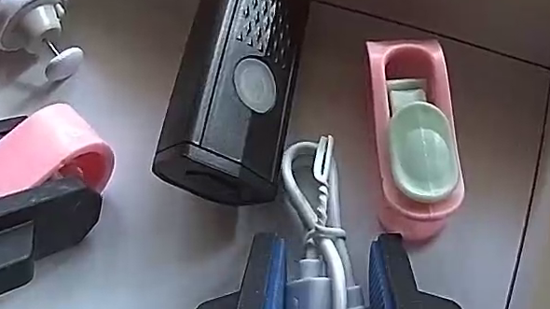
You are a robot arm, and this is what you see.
**If the image were spun half a turn in its own plane, would the black remote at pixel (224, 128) lie to the right or left of the pink clip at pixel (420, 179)?**
right

**Ignoring the half of the frame that the pink clip is missing from, which half remains to look at, left or right?**
right

**If you read the image row by row starting at the bottom edge, which of the black remote or the pink clip comes up first?**
the pink clip

